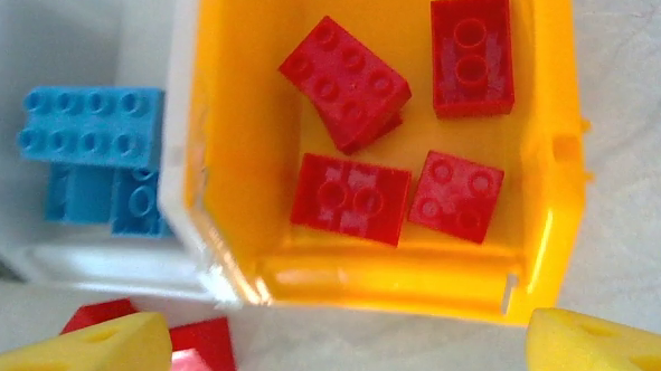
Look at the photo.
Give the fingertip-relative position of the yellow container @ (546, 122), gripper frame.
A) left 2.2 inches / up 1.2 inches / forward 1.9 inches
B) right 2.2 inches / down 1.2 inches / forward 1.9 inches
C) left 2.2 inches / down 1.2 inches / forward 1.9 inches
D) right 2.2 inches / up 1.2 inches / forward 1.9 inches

D

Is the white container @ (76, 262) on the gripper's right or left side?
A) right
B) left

B

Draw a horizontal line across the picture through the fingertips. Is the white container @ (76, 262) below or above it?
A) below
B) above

B

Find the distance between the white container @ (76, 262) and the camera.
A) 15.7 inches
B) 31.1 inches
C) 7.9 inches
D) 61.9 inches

C

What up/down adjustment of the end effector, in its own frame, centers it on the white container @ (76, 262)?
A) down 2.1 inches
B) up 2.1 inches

A

